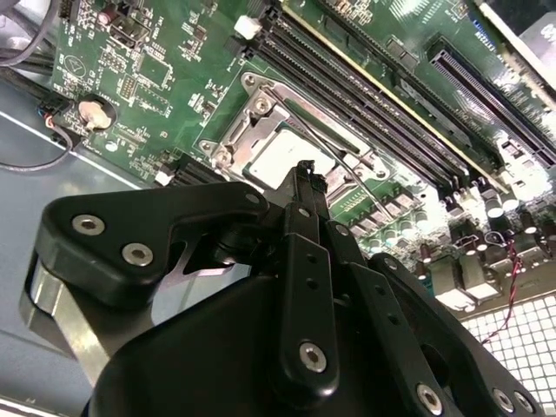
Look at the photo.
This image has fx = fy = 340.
How far apart are the point at (387, 132) and the chip at pixel (282, 156) in real space, point to point? A rough figure will do. Tell me briefly.
=> Close to 6 centimeters.
How far off is the point at (64, 340) from the point at (340, 216)? A rough figure will do. Tell me briefly.
=> Around 19 centimeters, point to point.
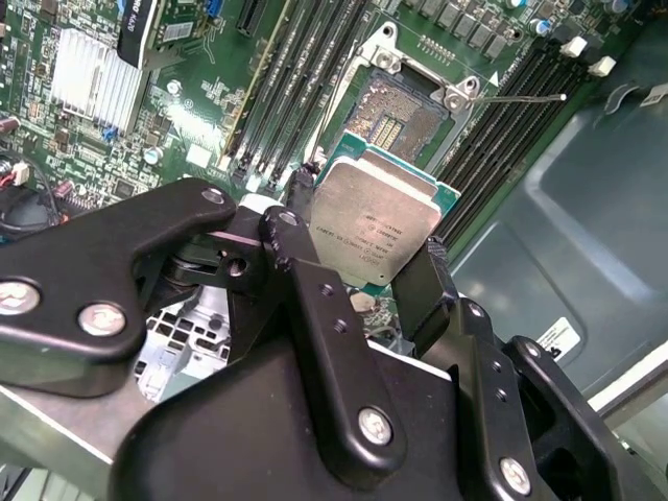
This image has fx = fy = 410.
How far apart are the flat silver-topped square cpu at pixel (381, 235) and the point at (269, 242) in real space, point to point? A rough figure will do. Tell me briefly.
=> Close to 6 centimeters.
How far off is the point at (421, 408) from the point at (52, 288)? A rough figure will do. Tell me briefly.
=> Around 7 centimeters, point to point.
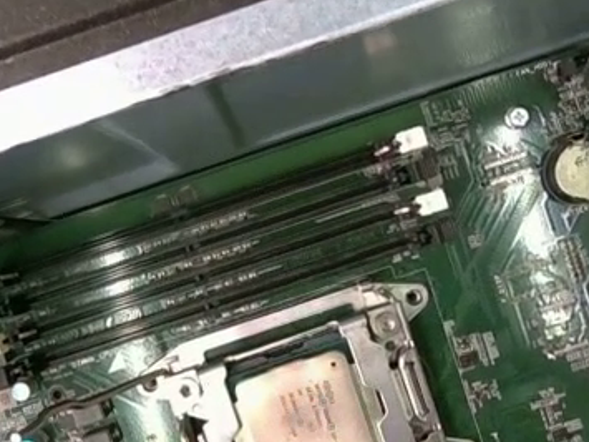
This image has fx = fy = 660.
How far apart are the thin metal rod at pixel (102, 396) and the point at (432, 299) in real space, point to point? A rough figure will do. Tell me briefly.
=> Close to 11 centimeters.
How far off is the point at (395, 245) from the round coin battery at pixel (578, 170)? A rough figure will do. Tell me briefly.
=> Around 6 centimeters, point to point.
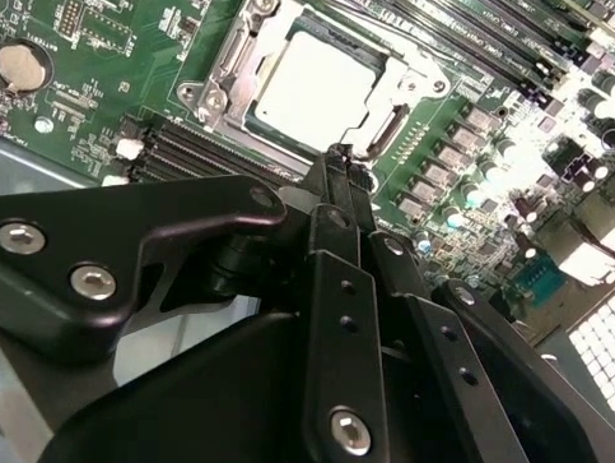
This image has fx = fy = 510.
How far apart are the point at (257, 302) and the cpu at pixel (313, 84) in real space, point to point? A rough figure will do. Tell me briefly.
=> Close to 12 centimeters.
How far off is the point at (310, 93) from the point at (442, 399)? A rough figure will do. Tell me briefly.
=> Around 16 centimeters, point to point.
